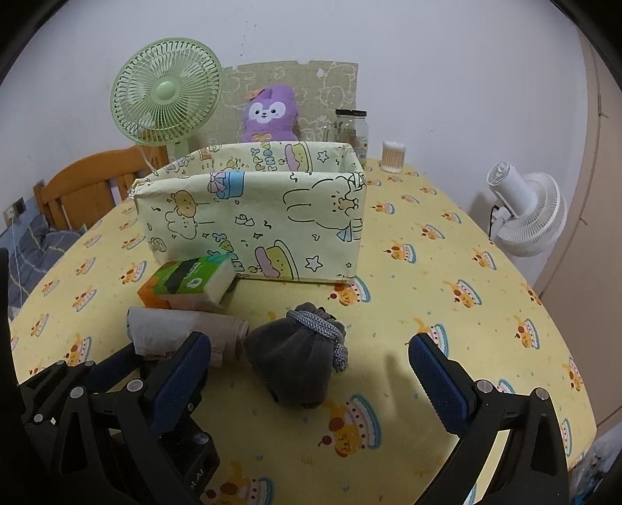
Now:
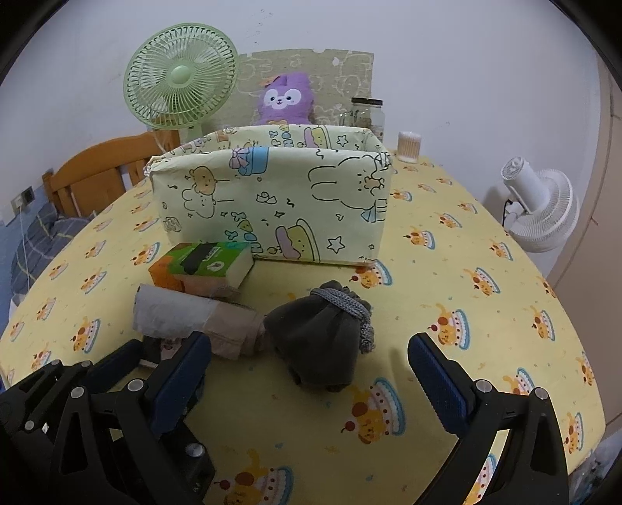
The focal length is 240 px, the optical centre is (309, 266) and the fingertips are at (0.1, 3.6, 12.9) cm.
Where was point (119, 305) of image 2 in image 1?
[109, 323]
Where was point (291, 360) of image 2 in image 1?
[268, 379]
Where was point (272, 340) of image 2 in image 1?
[250, 359]
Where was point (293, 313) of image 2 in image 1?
[269, 334]
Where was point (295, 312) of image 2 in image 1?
[270, 334]
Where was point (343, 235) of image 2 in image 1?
[321, 254]
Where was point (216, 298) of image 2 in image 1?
[197, 310]
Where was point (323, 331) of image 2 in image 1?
[298, 351]
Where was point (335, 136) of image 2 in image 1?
[315, 152]
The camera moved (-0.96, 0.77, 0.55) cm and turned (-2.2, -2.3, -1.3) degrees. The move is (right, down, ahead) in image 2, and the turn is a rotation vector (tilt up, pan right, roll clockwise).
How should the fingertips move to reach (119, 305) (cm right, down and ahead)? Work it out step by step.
Match in image 1: (109, 323)
Lens distortion: too large to triangulate
Depth ≈ 16.4 cm
Right of the camera ≈ -17.2 cm
Down from the camera ≈ 3.5 cm
Offset = (right, down, depth) − fingertips = (-17.2, 3.5, 16.4) − (0.1, 3.6, 12.9) = (-17.3, -0.1, 3.5) cm
Between the fingers? no
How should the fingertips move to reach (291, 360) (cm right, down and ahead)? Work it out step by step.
Match in image 1: (268, 379)
Lens distortion: too large to triangulate
Depth ≈ 11.4 cm
Right of the camera ≈ -0.9 cm
Down from the camera ≈ 4.8 cm
Offset = (right, down, depth) − fingertips = (-0.9, 4.8, 11.4) − (0.1, 3.6, 12.9) = (-1.0, 1.2, -1.5) cm
Between the fingers? yes
